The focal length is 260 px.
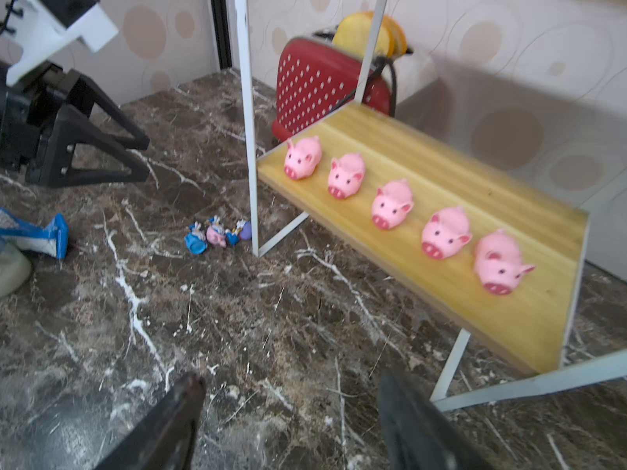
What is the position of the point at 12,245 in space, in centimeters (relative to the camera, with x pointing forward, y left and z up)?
(33.5, 42.4, -1.4)

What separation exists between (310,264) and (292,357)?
130mm

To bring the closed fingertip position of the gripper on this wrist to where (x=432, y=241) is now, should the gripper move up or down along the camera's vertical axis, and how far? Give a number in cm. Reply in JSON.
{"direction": "up", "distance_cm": 4.5}

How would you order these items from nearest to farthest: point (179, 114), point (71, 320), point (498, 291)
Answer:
point (498, 291), point (71, 320), point (179, 114)

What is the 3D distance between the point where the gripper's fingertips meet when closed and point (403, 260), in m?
0.159

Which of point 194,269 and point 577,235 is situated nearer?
point 577,235

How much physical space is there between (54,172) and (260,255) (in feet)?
0.825

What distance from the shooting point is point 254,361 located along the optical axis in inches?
12.32

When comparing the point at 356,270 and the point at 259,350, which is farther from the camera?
the point at 356,270

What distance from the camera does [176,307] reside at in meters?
0.336

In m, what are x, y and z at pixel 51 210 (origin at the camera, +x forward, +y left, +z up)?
(0.395, 0.431, 0.037)

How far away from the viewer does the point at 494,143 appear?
20.20 inches

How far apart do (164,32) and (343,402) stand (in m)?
0.864

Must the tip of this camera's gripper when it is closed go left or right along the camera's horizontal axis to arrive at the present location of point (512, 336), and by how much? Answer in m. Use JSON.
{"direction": "right", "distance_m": 0.149}

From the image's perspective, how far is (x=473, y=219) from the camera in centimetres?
26.6

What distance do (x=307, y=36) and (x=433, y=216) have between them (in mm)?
368

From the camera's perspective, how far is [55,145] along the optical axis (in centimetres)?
19.3

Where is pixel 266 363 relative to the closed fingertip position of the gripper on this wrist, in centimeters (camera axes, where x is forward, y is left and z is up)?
(21.8, 5.1, -9.5)

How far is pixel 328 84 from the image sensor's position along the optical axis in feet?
1.359

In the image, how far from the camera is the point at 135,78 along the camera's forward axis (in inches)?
25.52

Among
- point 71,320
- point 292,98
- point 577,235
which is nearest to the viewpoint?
point 577,235

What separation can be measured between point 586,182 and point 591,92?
0.431 feet

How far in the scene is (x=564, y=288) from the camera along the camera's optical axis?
0.231 meters

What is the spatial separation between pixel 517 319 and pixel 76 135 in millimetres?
369

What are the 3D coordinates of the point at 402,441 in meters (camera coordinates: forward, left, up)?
(0.082, -0.027, -0.058)

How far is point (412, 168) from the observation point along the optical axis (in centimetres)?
30.3

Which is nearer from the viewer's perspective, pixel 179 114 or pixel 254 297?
pixel 254 297
